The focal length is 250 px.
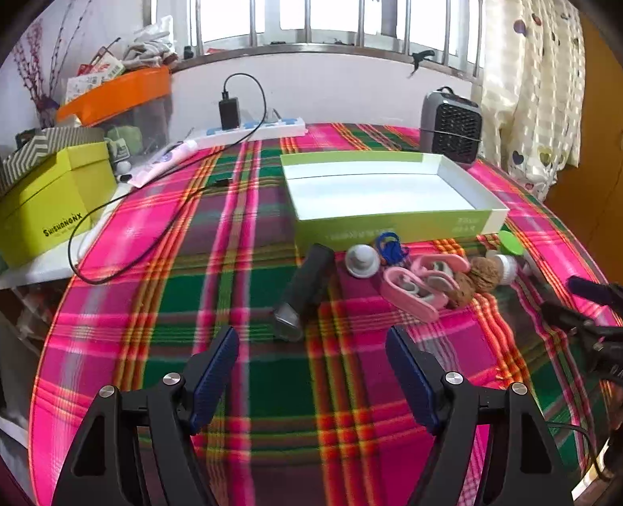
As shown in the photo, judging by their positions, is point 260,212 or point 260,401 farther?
point 260,212

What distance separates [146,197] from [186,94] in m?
0.40

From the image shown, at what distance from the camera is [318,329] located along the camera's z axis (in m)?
0.15

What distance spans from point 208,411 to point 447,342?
0.15 meters

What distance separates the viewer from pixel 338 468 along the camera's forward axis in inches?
3.51

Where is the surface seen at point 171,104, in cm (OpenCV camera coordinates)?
(-37.4, -40.5, 49.3)

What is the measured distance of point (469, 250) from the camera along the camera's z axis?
209 millimetres

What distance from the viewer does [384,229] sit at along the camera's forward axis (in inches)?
7.69

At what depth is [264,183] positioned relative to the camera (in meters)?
0.30

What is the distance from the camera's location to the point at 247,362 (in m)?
0.14

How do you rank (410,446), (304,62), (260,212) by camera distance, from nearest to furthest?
(410,446), (260,212), (304,62)

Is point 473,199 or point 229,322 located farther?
point 473,199

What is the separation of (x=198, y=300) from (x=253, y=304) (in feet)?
0.15

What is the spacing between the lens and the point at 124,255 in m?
0.21

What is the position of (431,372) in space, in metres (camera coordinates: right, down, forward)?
(0.043, 0.042, 0.073)

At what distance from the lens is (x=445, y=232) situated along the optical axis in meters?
0.21

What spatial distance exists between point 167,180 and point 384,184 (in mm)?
325
